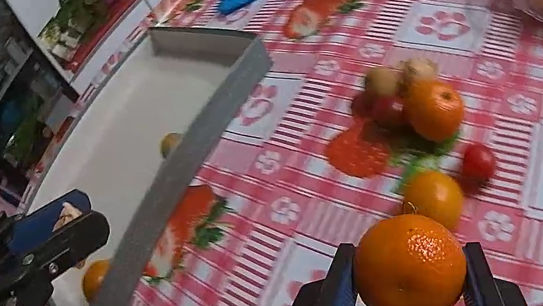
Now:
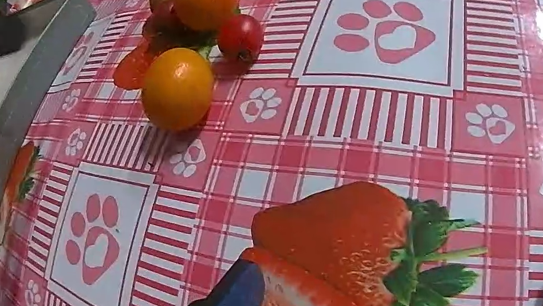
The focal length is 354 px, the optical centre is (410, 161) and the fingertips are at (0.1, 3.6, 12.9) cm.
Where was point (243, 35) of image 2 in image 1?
[482, 164]
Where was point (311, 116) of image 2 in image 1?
[538, 245]
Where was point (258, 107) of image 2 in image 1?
[494, 228]
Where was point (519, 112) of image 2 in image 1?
out of view
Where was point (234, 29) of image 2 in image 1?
[473, 156]
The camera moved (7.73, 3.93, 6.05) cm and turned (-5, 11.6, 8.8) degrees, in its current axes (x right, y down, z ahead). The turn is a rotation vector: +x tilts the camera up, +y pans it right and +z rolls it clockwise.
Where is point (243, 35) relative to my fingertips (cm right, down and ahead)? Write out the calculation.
Match in image 1: (482, 164)
Lens distortion: too large to triangulate
Depth by eye ≈ 13.9 cm
Right of the camera ≈ -7.5 cm
Down from the camera ≈ -5.6 cm
From the fingertips = (right, down, depth) - fingertips = (-7.5, -5.6, 13.9) - (0.1, 3.6, 12.9) = (-7.6, -9.2, 1.0) cm
Would closing now pinch that exact spot? no
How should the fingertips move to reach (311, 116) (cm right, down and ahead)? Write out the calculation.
Match in image 1: (538, 245)
Lens distortion: too large to triangulate
Depth by eye ≈ 13.9 cm
Right of the camera = (x - centre x) · depth / focal length = (311 - 410) · 13.9 / 354 = -3.9 cm
Down from the camera = (y - centre y) · depth / focal length = (116 - 161) · 13.9 / 354 = -1.8 cm
From the fingertips = (right, down, depth) - fingertips = (-3.9, -1.8, 13.9) - (0.1, 3.6, 12.9) = (-4.0, -5.4, 1.0) cm
Would closing now pinch that exact spot? no
